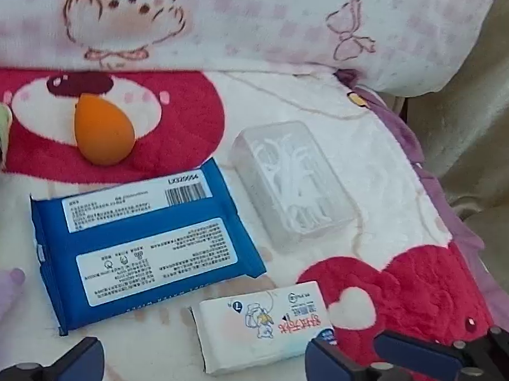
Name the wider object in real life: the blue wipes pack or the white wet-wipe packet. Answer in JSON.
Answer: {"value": "blue wipes pack"}
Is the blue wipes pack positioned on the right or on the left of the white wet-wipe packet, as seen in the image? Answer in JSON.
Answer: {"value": "left"}
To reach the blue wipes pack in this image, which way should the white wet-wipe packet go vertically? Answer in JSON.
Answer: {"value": "up"}
